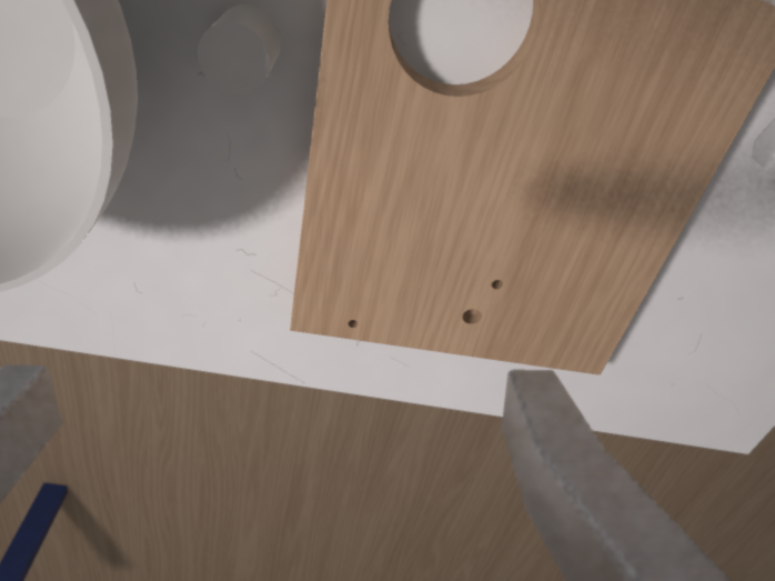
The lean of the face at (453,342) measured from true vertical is 90 degrees.
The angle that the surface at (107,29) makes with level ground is 86 degrees.
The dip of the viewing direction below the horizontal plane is 53 degrees.
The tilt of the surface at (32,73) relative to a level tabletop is 0 degrees.
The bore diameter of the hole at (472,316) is 0.01 metres.
